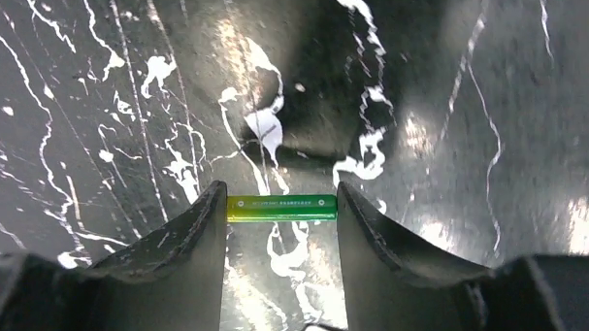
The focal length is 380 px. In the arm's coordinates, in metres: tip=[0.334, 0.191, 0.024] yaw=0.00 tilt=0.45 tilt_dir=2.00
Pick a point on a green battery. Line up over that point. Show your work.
Green battery: at (302, 208)
Going straight down, the gripper lands at: (285, 194)
Gap right in the picture ≈ 0.007 m
Gap up in the picture ≈ -0.003 m
Picture right, in the arm's axes = (cos(yaw), sin(yaw)) = (cos(0.00), sin(0.00)) = (1.000, 0.000)
Picture up, in the arm's axes = (-sin(yaw), cos(yaw)) = (0.000, 1.000)
Move = gap right · picture right + gap up · picture up = 0.007 · (1.000, 0.000) + (-0.003) · (0.000, 1.000) = (0.007, -0.003) m
New position = tip + move = (0.334, 0.191) + (0.007, -0.003) = (0.341, 0.188) m
Length of the move = √(0.007² + (-0.003)²) = 0.008 m
Lined up to begin with (within 0.02 m)? 0.008 < 0.02, so yes
